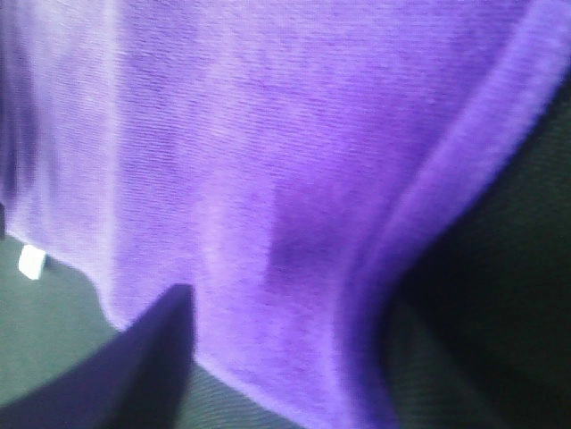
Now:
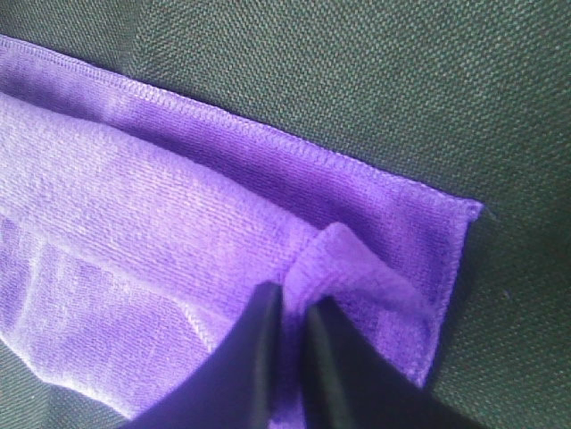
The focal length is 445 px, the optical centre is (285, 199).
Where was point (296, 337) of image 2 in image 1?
moved
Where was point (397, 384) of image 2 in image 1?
on the gripper
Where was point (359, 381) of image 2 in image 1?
on the gripper
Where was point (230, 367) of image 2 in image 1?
on the gripper
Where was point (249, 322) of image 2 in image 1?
on the gripper
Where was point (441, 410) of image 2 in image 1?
on the gripper
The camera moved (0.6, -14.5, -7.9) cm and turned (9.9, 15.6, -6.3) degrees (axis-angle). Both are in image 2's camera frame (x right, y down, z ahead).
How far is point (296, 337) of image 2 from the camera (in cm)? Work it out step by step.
Match in image 1: it moved, so can't triangulate
Depth by eye ~ 10.4 cm
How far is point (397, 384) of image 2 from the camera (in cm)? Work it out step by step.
Match in image 1: it moves with the camera, so can't triangulate
Depth by eye ~ 7.1 cm
